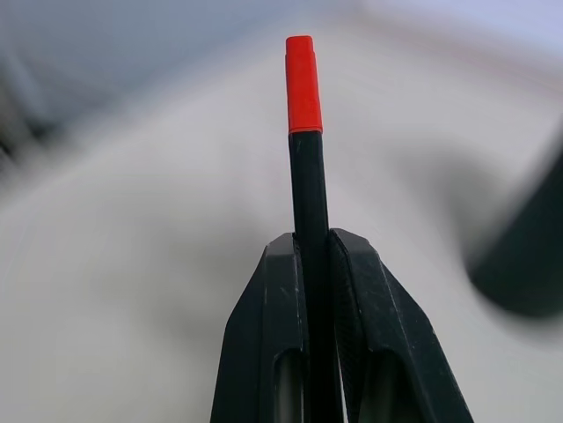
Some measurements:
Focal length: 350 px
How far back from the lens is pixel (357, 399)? Approximately 2.5 in.
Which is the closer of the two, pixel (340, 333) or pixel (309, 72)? Pixel (340, 333).
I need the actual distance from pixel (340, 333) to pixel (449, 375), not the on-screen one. Approximately 0.9 in.
